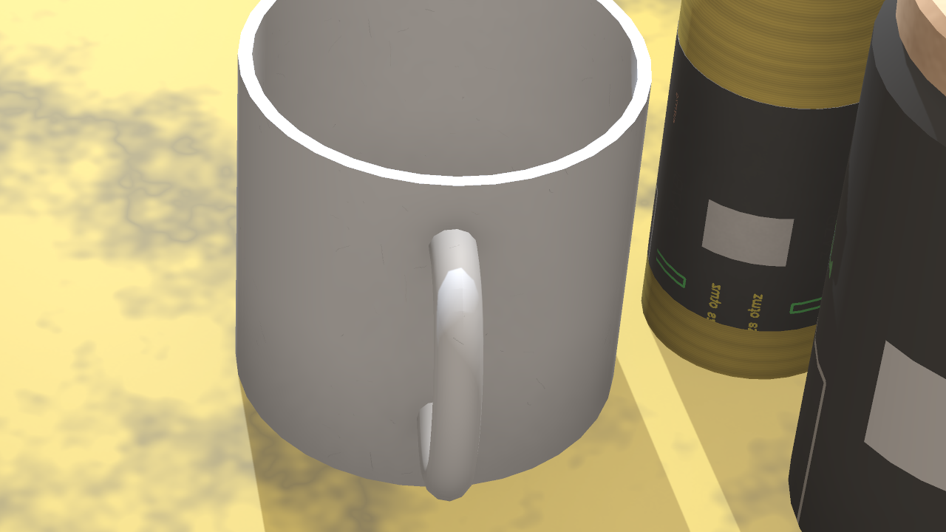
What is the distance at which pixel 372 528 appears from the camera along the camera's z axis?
58.8cm

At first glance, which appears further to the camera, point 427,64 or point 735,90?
point 427,64

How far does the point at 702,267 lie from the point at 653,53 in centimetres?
12.7

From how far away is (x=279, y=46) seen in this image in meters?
0.60

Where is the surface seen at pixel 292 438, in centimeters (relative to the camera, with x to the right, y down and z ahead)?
(-4.0, 3.8, 60.5)

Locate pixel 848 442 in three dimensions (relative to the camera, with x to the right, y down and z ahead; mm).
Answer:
(77, 36, 557)

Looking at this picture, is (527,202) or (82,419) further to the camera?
(82,419)

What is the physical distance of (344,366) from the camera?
1.906 feet

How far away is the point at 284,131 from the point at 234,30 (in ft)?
0.58

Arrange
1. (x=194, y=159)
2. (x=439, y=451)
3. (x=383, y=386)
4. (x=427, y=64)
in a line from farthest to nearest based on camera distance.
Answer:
(x=194, y=159)
(x=427, y=64)
(x=383, y=386)
(x=439, y=451)

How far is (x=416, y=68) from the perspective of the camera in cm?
62.9

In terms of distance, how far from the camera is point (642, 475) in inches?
23.84

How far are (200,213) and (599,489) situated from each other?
131mm

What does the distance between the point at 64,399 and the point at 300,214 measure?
8.6 cm

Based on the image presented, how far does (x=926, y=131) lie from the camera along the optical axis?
0.50 m

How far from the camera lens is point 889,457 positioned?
0.55 metres

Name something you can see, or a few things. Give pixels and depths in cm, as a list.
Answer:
- mug (434, 241): 55.0 cm

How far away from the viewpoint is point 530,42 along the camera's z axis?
619 mm
